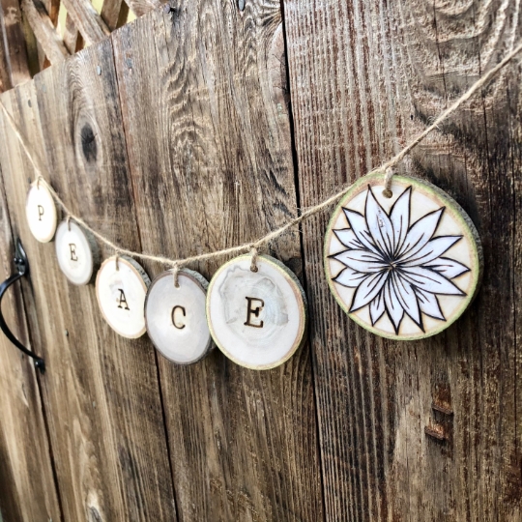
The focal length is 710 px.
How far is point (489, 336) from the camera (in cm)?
37.6
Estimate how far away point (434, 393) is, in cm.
40.0
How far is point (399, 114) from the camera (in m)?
0.39
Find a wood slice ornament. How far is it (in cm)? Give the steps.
Location: (402, 258)
Endpoints: (356, 183), (445, 328)
Apparent size = sqrt((445 - 356)^2 + (328 - 183)^2) = 170 px
Actual size: about 9.2 cm
Depth = focal length * actual size / apparent size = 710 * 9.2 / 170 = 38.4 cm
